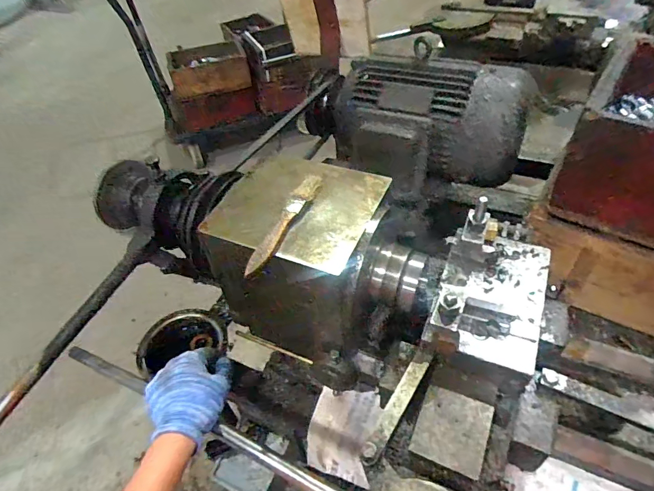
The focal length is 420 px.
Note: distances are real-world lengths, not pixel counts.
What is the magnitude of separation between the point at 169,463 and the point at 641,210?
61.2 cm

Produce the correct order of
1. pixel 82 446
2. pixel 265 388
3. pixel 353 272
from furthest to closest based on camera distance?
pixel 82 446, pixel 265 388, pixel 353 272

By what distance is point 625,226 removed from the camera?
0.553 metres

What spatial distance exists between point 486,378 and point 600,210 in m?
0.285

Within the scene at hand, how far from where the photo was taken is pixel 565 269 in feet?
2.068

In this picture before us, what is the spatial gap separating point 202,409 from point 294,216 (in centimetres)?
22.2

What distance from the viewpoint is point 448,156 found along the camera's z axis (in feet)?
2.147

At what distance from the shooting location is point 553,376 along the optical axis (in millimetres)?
455

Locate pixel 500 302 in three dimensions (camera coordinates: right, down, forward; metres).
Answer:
(0.195, 0.064, 0.474)

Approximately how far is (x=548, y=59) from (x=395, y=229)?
73.0cm

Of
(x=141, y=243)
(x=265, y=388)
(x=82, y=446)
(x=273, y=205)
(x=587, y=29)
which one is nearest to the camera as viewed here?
(x=273, y=205)

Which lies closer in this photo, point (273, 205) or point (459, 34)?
point (273, 205)

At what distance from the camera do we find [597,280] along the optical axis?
2.014ft

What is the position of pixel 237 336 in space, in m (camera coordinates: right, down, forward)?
(-0.144, 0.146, 0.664)

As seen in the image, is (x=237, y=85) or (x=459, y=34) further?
(x=237, y=85)

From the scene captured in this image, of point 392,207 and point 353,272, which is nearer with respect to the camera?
point 353,272

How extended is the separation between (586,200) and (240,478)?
61.7cm

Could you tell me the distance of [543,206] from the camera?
0.598 meters

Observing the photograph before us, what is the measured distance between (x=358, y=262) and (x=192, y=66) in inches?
77.21

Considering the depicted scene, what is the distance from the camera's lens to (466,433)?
42.0cm

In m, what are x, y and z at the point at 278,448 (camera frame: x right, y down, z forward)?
(-0.074, 0.305, 0.626)

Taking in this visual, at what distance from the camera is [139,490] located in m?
0.354

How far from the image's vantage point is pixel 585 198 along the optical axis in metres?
0.558
